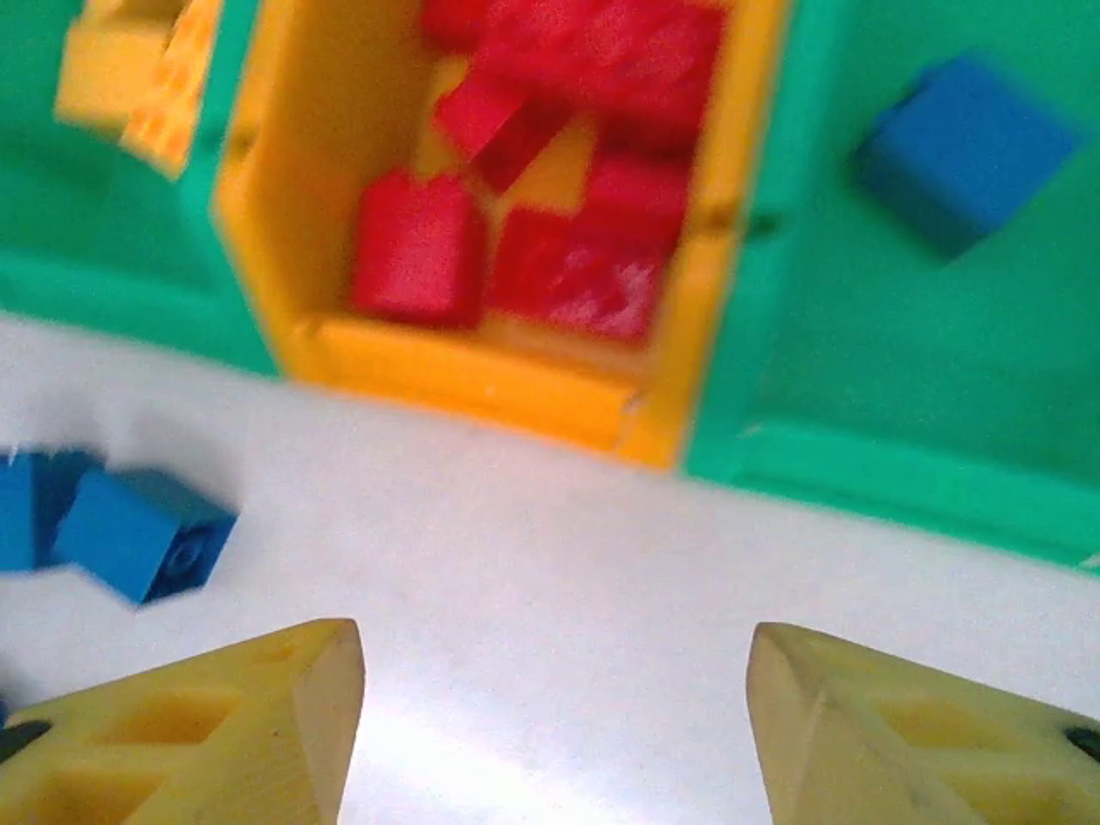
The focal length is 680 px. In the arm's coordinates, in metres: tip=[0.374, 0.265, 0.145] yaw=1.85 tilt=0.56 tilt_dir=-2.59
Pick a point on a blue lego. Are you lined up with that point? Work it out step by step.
Blue lego: pixel (956, 158)
Going straight down, the gripper lands at: (619, 542)
Offset right in the picture ≈ 0.089 m
Offset up in the picture ≈ 0.103 m
Picture right, in the arm's axes = (cos(yaw), sin(yaw)) = (cos(1.85), sin(1.85)) = (-0.276, 0.961)
Picture up, in the arm's axes = (-sin(yaw), cos(yaw)) = (-0.961, -0.276)
Move = offset right * picture right + offset up * picture up = 0.089 * (-0.276, 0.961) + 0.103 * (-0.961, -0.276) = (-0.124, 0.057) m
Target = tip + move = (0.374, 0.265) + (-0.124, 0.057) = (0.250, 0.322) m
Distance to move = sqrt((-0.124)^2 + 0.057^2) = 0.136 m
Lined up (within 0.02 m)? 0.136 >= 0.02, so no
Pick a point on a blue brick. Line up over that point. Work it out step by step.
Blue brick: pixel (40, 480)
Going straight down, the gripper lands at: (619, 542)
Offset right in the picture ≈ -0.194 m
Offset up in the picture ≈ 0.019 m
Picture right, in the arm's axes = (cos(yaw), sin(yaw)) = (cos(1.85), sin(1.85)) = (-0.276, 0.961)
Picture up, in the arm's axes = (-sin(yaw), cos(yaw)) = (-0.961, -0.276)
Move = offset right * picture right + offset up * picture up = -0.194 * (-0.276, 0.961) + 0.019 * (-0.961, -0.276) = (0.035, -0.192) m
Target = tip + move = (0.374, 0.265) + (0.035, -0.192) = (0.409, 0.073) m
Distance to move = sqrt(0.035^2 + (-0.192)^2) = 0.195 m
Already lined up (within 0.02 m)? 0.195 >= 0.02, so no
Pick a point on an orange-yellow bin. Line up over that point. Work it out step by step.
Orange-yellow bin: pixel (341, 86)
Going straight down, the gripper lands at: (619, 542)
Offset right in the picture ≈ -0.071 m
Offset up in the picture ≈ 0.127 m
Picture right, in the arm's axes = (cos(yaw), sin(yaw)) = (cos(1.85), sin(1.85)) = (-0.276, 0.961)
Picture up, in the arm's axes = (-sin(yaw), cos(yaw)) = (-0.961, -0.276)
Move = offset right * picture right + offset up * picture up = -0.071 * (-0.276, 0.961) + 0.127 * (-0.961, -0.276) = (-0.102, -0.103) m
Target = tip + move = (0.374, 0.265) + (-0.102, -0.103) = (0.272, 0.162) m
Distance to move = sqrt((-0.102)^2 + (-0.103)^2) = 0.145 m
Already lined up (within 0.02 m)? 0.145 >= 0.02, so no
